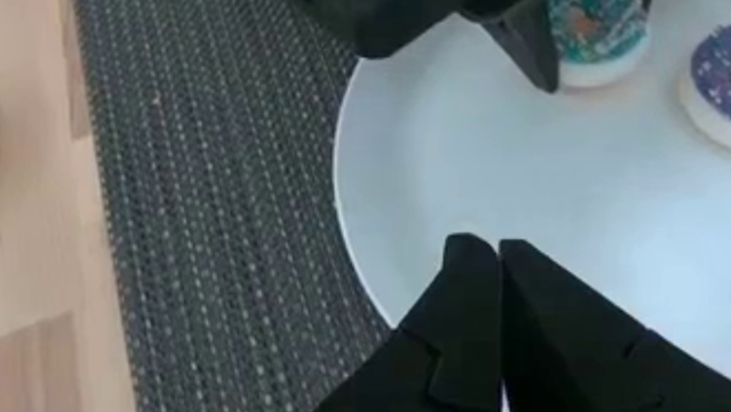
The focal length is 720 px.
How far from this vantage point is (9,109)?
33.1 cm

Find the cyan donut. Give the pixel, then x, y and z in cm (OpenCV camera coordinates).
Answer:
(601, 23), at (8.7, -6.7, 25.6)

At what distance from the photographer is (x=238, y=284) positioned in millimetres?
274

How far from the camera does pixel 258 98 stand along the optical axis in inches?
11.95

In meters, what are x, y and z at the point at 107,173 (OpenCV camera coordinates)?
(-0.105, -0.014, 0.306)

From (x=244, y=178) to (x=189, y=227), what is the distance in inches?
1.10

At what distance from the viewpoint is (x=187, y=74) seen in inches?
12.48

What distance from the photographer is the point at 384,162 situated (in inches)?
10.43

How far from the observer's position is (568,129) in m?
0.26

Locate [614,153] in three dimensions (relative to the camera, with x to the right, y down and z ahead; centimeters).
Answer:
(9.1, -1.9, 25.5)

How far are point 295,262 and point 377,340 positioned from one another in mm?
43

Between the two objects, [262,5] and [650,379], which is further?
[262,5]

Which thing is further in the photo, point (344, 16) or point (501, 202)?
point (501, 202)

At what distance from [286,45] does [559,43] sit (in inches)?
4.64

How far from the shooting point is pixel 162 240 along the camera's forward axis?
0.29 metres

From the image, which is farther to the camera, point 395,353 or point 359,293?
point 359,293

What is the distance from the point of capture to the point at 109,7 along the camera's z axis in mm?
342

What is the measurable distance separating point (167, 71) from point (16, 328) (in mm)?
118
